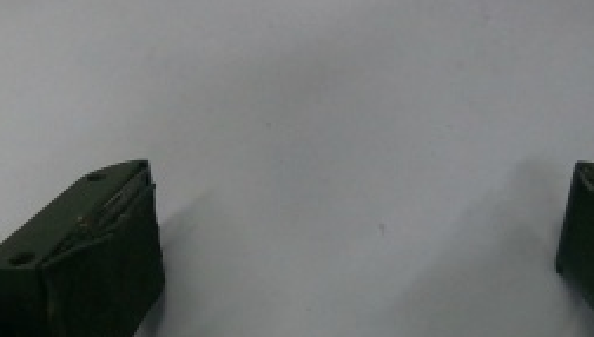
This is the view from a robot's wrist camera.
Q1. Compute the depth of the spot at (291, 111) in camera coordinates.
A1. 4.7 in.

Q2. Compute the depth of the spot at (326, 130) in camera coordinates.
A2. 4.6 in.

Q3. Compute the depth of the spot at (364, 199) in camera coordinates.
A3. 4.3 in.

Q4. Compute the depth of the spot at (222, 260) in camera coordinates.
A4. 4.1 in.

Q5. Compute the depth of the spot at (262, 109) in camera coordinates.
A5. 4.7 in.

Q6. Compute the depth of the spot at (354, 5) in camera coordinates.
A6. 5.3 in.

